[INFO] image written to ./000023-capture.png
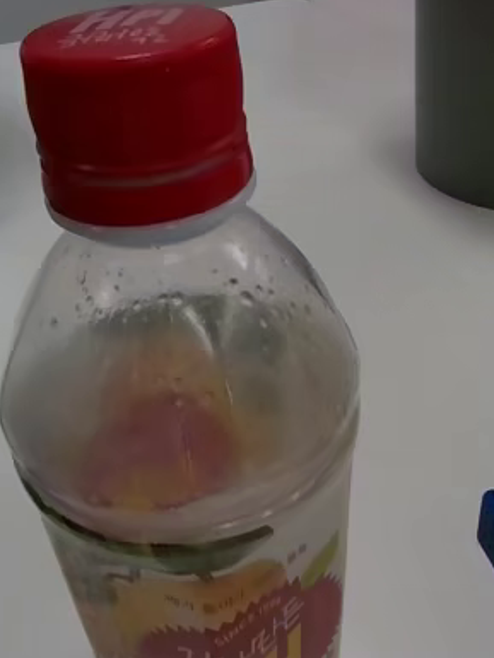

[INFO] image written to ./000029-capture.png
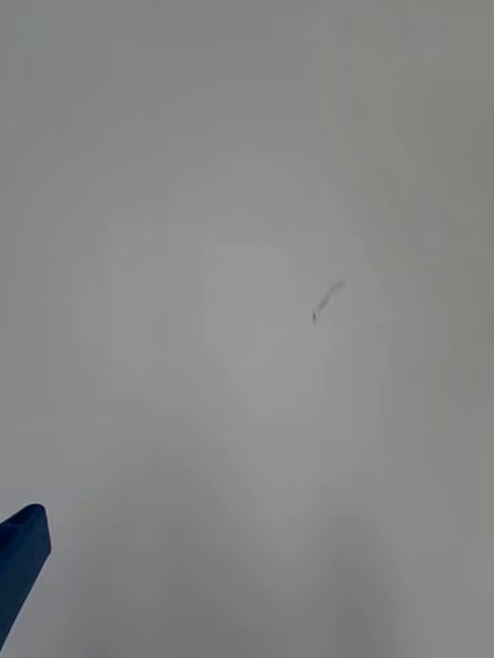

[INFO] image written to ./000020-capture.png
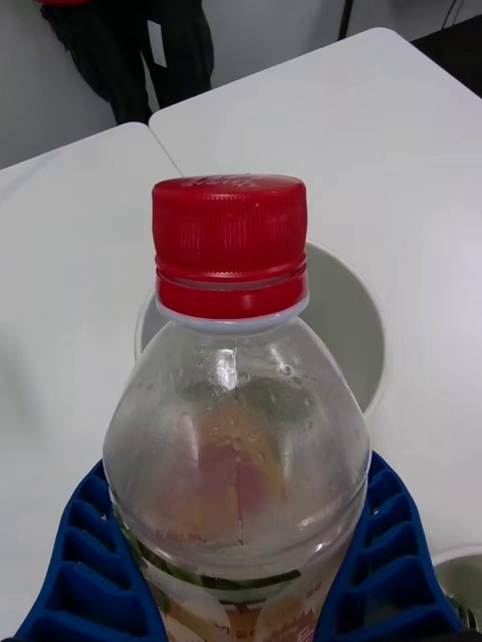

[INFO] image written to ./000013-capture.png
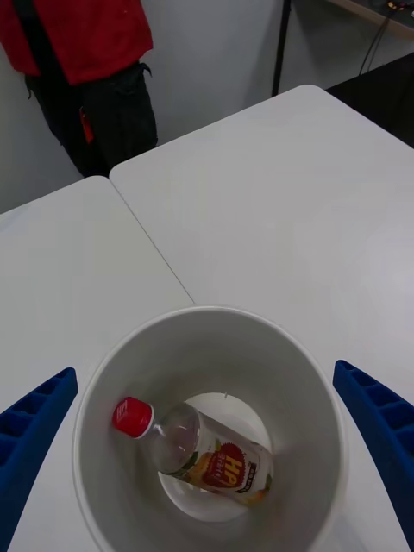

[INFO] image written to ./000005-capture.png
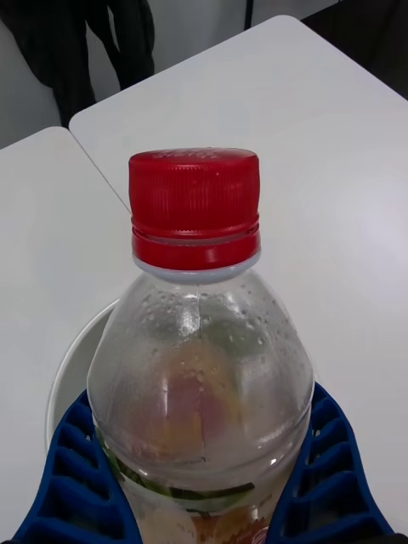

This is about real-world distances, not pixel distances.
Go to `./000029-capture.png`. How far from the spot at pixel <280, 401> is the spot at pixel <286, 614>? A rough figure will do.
10 centimetres

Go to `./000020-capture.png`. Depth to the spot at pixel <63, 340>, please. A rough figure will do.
56 centimetres

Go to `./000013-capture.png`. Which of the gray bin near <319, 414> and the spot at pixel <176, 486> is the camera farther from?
The spot at pixel <176, 486>

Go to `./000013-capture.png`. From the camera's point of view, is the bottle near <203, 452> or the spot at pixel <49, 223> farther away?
The spot at pixel <49, 223>

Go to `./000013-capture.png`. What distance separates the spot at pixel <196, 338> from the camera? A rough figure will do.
35 centimetres

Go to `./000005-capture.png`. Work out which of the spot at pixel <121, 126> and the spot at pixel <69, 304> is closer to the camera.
The spot at pixel <69, 304>

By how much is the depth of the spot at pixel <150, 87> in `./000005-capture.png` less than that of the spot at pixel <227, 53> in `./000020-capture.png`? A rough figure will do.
88 centimetres

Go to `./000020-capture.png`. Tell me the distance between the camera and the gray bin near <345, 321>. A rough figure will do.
38 centimetres

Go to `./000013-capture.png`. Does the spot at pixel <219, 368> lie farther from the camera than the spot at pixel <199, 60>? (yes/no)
No

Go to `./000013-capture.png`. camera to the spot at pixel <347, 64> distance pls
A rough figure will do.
198 centimetres

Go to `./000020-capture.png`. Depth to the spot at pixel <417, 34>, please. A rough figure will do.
194 centimetres

